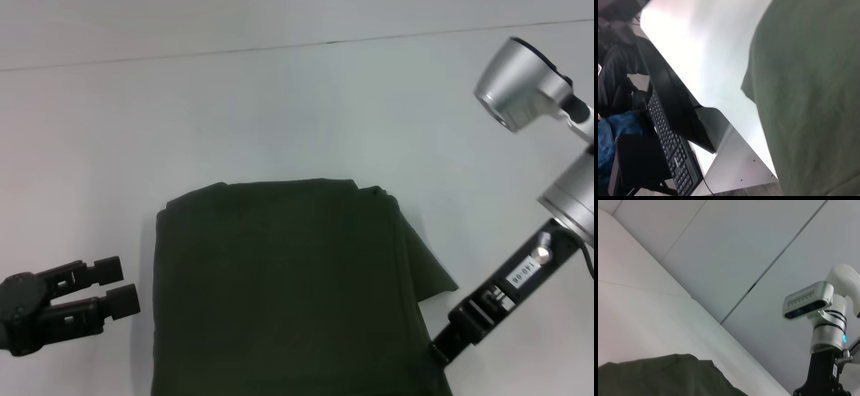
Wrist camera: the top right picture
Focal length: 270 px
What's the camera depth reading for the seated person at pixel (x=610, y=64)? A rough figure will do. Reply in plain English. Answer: Looking through the camera, the seated person at pixel (x=610, y=64) is about 1588mm away.
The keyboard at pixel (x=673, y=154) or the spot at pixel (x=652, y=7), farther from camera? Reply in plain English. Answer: Of the two, the keyboard at pixel (x=673, y=154) and the spot at pixel (x=652, y=7), the farther is the keyboard at pixel (x=673, y=154).
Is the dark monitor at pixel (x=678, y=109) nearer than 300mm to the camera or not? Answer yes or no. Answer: no
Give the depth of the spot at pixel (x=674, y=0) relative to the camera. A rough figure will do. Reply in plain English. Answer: In camera coordinates, the spot at pixel (x=674, y=0) has a depth of 603mm.
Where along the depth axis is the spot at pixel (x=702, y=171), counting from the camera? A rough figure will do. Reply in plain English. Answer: The distance between the lens and the spot at pixel (x=702, y=171) is 822mm.
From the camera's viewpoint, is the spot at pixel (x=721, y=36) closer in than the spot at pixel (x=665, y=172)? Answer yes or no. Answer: yes
